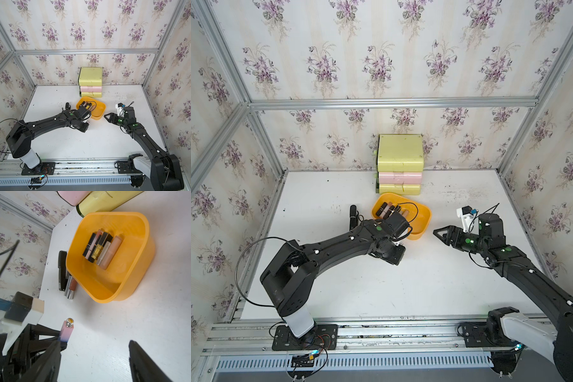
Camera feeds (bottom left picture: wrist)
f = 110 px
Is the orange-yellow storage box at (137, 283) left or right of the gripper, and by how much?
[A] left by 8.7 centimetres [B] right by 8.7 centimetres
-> [B] right by 8.7 centimetres
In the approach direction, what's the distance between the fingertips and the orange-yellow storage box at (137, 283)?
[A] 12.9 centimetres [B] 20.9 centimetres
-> [A] 12.9 centimetres
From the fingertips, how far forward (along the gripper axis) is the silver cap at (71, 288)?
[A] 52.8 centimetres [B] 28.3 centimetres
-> [B] 28.3 centimetres
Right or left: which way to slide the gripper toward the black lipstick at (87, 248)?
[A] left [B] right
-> [A] left
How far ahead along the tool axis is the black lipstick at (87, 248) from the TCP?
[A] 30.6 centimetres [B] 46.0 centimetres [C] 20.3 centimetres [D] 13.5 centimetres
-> [A] 30.6 centimetres
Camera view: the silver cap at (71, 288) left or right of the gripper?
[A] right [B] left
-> [B] left
